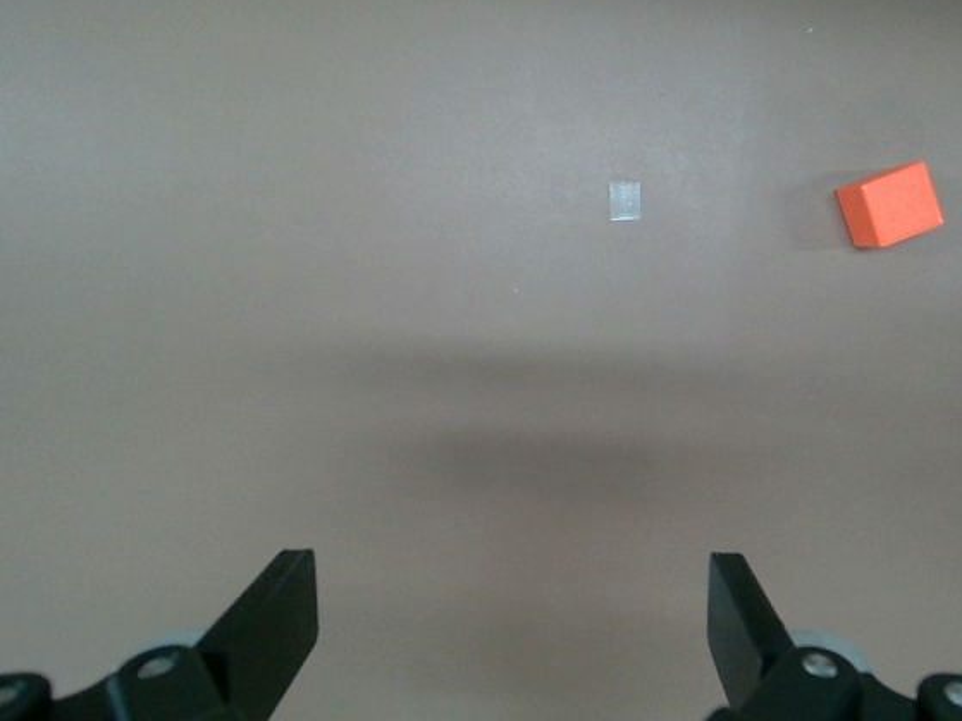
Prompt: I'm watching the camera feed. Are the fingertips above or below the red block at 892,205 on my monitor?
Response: below

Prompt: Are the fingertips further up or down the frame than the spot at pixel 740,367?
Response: down

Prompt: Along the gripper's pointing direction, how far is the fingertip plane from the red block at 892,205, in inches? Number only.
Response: 13.1

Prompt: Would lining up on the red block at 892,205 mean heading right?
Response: yes

